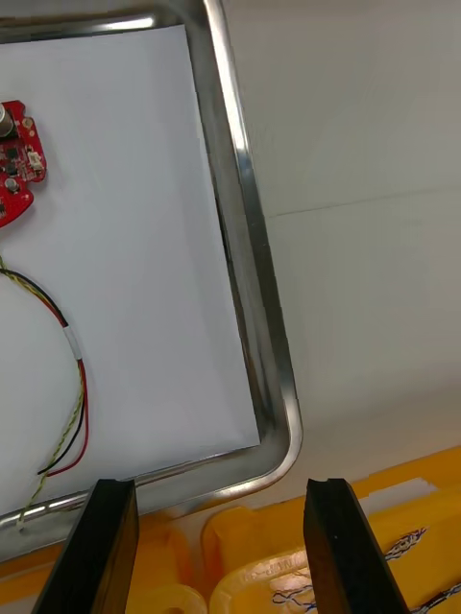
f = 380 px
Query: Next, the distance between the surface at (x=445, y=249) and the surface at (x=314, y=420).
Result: About 7.1 inches
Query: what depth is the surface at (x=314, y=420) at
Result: About 12.1 inches
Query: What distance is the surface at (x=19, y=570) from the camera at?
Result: About 9.5 inches
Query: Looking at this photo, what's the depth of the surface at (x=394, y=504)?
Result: About 11.5 inches
